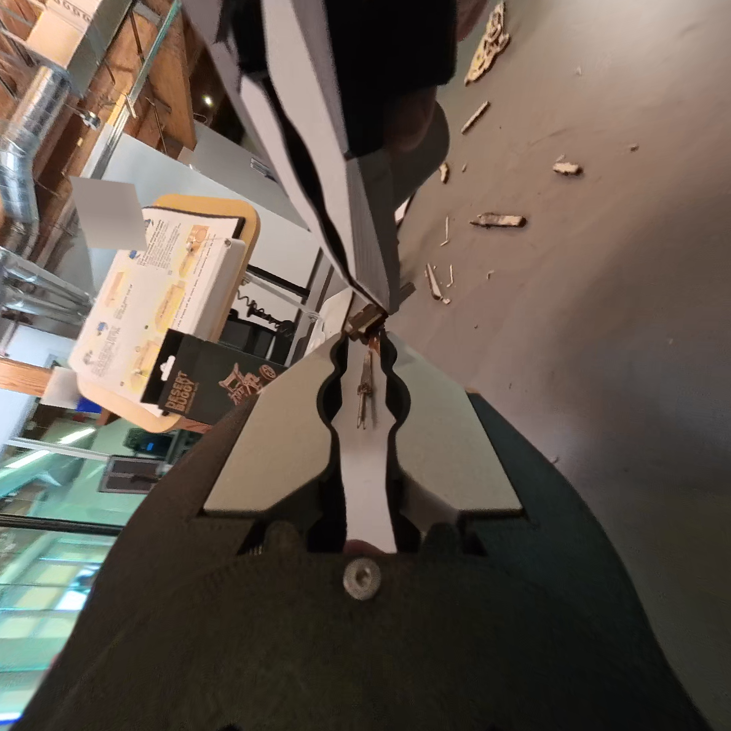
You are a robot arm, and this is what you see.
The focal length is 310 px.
Let me know the depth of the small pale wooden block seen at <366, 321>. Tell me briefly.
Depth: 0.137 m.

Find the depth of the spot at pixel <387, 305>. Tell me briefly.
Around 0.133 m.

Am I right that the spot at pixel <428, 442> is closer to the camera than the spot at pixel <118, 572>, or not?
no

Find the distance between the spot at pixel <61, 297> and the camera. Tell me briefly.
Approximately 3.350 m.

checking depth order, the spot at pixel <564, 423> or the spot at pixel <110, 387> nearer the camera? Answer in a sentence.
That's the spot at pixel <564, 423>.

Depth of the spot at pixel <185, 401> from the viewer? Tell me briefly.
About 0.357 m.

